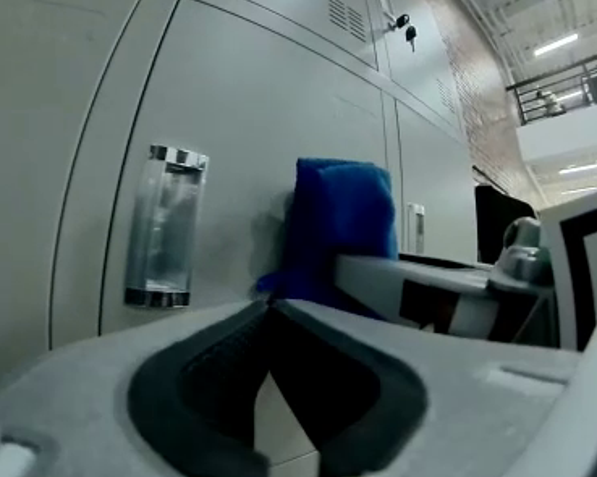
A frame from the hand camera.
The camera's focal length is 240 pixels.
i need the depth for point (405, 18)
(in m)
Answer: approx. 0.295 meters
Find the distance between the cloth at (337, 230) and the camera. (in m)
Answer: approx. 0.158 meters
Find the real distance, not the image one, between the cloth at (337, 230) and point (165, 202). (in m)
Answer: approx. 0.113 meters
